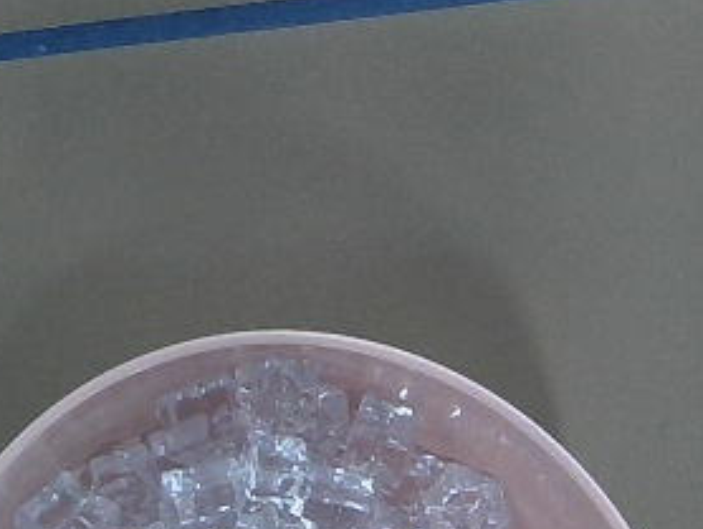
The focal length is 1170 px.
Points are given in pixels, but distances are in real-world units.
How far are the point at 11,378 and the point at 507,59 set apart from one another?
0.206 m

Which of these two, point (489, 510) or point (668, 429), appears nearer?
point (489, 510)

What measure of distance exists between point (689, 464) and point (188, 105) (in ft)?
0.676

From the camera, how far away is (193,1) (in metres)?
0.406

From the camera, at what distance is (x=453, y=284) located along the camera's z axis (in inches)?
16.07

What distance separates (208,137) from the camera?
406 millimetres

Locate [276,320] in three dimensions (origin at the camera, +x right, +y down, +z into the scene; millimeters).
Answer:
(-26, 19, 408)

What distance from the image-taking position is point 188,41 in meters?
0.406

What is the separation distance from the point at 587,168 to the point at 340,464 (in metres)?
0.134

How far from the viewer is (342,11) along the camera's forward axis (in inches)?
16.01

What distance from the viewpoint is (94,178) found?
0.406 m

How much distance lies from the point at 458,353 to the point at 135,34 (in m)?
0.158

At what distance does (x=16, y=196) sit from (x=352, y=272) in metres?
0.122

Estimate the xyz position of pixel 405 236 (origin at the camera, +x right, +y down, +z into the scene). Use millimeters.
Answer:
(18, -10, 408)

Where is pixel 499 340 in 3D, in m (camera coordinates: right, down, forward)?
(0.049, 0.025, 0.408)

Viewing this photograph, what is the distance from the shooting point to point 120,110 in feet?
1.332

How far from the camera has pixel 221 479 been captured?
355mm

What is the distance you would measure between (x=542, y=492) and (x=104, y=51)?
0.678 feet

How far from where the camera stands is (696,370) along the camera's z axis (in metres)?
0.409
